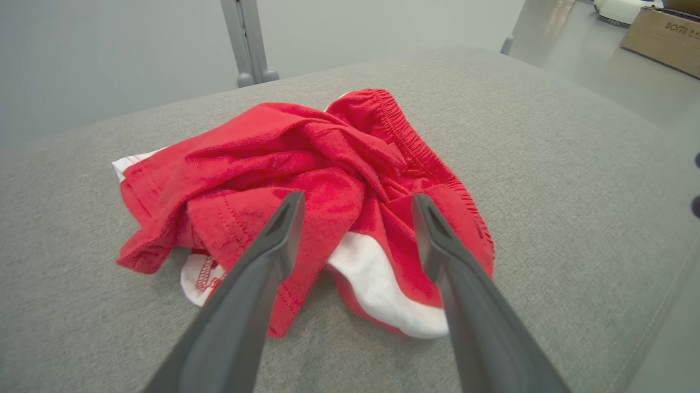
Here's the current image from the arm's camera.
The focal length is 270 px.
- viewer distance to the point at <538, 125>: 32.8 cm.
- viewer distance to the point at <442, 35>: 88.7 cm.
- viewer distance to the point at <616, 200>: 26.1 cm.
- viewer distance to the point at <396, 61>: 45.6 cm.
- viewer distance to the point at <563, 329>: 18.4 cm.
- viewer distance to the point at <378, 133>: 22.3 cm.
